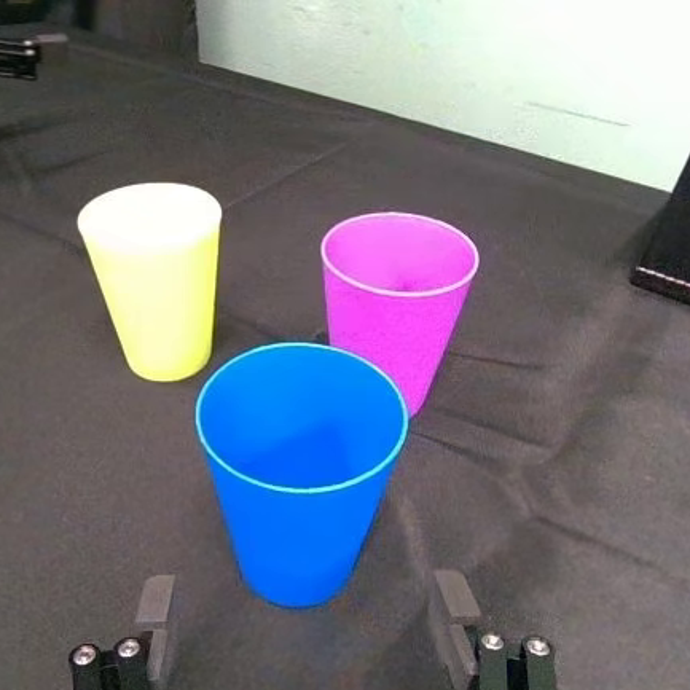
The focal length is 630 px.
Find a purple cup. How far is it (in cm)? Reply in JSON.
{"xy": [397, 270], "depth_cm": 29.4}
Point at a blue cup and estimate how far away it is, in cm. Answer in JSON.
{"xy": [301, 423], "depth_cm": 23.2}
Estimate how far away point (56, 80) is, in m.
0.680
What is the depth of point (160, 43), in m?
0.914
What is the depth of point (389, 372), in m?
0.267
